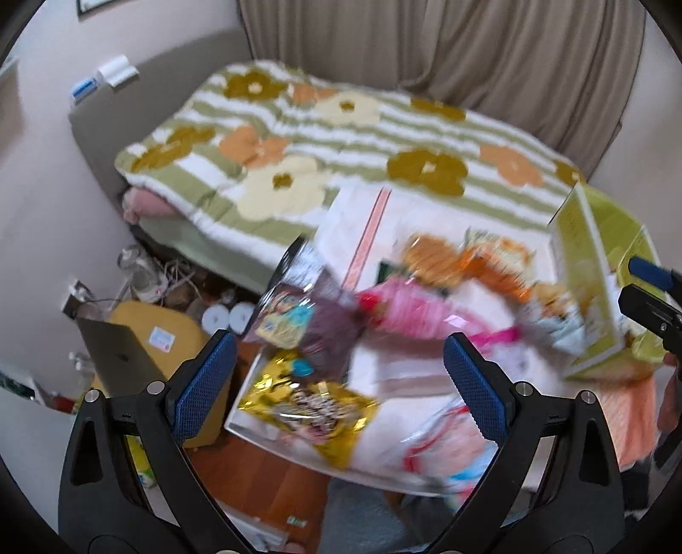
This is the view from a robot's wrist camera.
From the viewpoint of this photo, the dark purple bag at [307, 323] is 9.2 inches away.
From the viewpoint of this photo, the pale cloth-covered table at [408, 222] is 16.0 inches away.
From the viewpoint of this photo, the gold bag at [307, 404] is 9.0 inches away.
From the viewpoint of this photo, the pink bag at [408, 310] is 8.6 inches away.
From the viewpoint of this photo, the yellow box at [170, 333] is 23.9 inches away.
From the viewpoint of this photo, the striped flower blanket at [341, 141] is 33.8 inches away.
